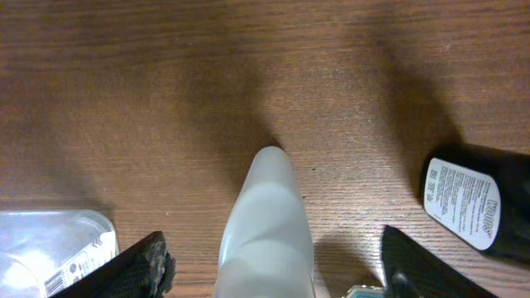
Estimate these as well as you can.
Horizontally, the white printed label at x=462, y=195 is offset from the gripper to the right.
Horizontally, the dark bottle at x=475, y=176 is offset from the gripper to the right.
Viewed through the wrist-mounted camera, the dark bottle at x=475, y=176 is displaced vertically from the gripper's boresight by 0.006m up.
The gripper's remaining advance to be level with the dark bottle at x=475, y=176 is 0.039m.
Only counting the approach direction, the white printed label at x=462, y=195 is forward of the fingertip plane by 0.041m.
